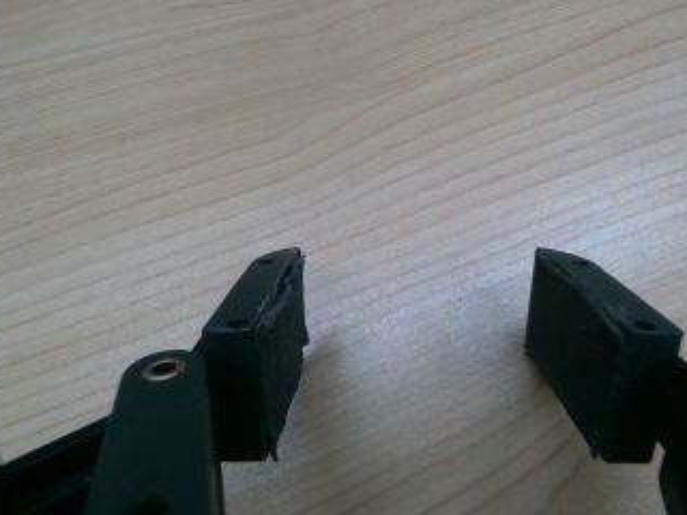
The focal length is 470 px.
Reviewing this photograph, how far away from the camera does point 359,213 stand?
13.3 centimetres

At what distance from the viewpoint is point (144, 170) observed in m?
0.155

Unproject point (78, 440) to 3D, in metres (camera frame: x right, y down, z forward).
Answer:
(-0.035, 0.025, 0.064)

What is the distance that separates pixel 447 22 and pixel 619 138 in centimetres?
8.0

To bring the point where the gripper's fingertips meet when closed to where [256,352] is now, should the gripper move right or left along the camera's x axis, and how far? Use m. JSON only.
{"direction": "left", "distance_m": 0.029}

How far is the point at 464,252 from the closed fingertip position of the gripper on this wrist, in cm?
2.0

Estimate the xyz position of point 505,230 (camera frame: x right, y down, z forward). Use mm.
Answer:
(44, -7, 123)

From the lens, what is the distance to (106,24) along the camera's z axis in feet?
0.681

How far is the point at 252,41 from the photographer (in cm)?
18.5

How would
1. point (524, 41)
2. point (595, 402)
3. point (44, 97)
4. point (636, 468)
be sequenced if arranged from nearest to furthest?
point (595, 402), point (636, 468), point (524, 41), point (44, 97)

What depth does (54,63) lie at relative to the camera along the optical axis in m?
0.197

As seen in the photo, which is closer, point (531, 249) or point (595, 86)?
point (531, 249)

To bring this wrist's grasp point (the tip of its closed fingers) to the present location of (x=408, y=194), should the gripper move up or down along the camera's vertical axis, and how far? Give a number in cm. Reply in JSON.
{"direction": "up", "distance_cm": 2.6}

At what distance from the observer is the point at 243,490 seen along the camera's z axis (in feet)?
0.326

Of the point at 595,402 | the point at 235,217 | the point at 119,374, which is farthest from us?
the point at 235,217

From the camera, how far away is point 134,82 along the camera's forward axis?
0.182 metres

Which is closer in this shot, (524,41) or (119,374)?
(119,374)

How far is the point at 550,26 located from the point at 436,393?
0.463 feet

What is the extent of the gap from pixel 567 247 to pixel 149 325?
0.111m

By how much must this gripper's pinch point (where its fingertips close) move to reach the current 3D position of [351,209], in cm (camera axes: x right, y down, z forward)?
(-1.4, -2.1, 2.1)

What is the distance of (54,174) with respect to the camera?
16.0 cm

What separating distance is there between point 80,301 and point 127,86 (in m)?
0.092

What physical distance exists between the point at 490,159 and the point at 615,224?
0.039m

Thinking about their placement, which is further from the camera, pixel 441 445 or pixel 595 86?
pixel 595 86

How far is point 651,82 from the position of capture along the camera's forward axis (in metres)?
0.144

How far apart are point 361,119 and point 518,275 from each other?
0.074 meters

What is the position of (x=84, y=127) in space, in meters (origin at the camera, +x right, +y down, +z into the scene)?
(-0.092, -0.046, 0.171)
